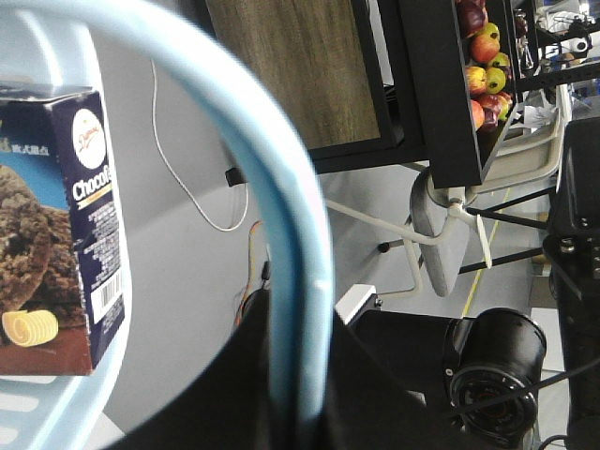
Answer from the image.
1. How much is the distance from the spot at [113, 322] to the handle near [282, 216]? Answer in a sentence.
A straight line from the spot at [113, 322] to the handle near [282, 216] would be 19 cm long.
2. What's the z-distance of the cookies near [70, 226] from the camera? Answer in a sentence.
The distance between the lens and the cookies near [70, 226] is 19 cm.
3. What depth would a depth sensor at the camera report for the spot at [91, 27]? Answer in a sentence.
The range from the camera to the spot at [91, 27] is 7 cm.
